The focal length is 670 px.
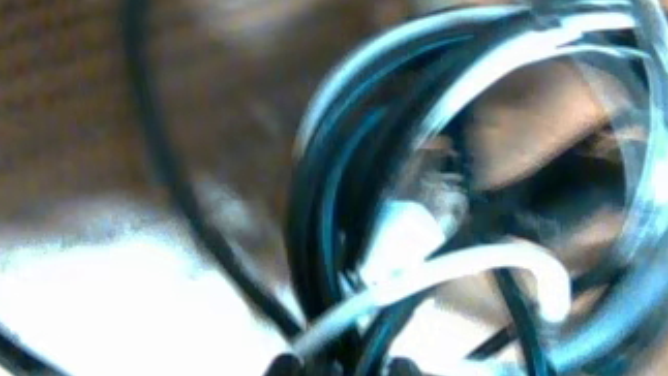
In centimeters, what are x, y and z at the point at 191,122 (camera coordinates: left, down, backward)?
(2.4, -1.1, -11.2)

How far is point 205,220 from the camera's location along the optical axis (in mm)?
120

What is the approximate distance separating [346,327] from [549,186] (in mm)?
65

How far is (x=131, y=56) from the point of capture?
104 millimetres

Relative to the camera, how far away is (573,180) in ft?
0.497

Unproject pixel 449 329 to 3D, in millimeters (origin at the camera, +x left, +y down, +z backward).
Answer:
(-26, 32, -154)

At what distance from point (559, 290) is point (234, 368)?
7.4 cm

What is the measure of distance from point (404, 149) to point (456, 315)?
0.168ft

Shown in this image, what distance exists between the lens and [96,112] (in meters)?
0.105

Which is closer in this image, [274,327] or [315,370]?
[315,370]

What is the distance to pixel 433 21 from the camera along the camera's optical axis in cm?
12.2

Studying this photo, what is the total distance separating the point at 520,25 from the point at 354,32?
0.115 feet

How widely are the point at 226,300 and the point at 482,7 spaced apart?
0.074 meters

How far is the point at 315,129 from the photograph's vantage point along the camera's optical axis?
119 millimetres

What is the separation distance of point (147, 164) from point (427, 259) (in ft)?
0.168

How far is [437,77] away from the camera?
0.399 feet

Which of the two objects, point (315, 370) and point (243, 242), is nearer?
point (315, 370)

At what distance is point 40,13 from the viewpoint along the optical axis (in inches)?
3.81

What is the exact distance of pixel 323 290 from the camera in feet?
0.369

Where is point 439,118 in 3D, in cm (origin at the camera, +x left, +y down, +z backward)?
(-2.0, -1.3, -12.4)
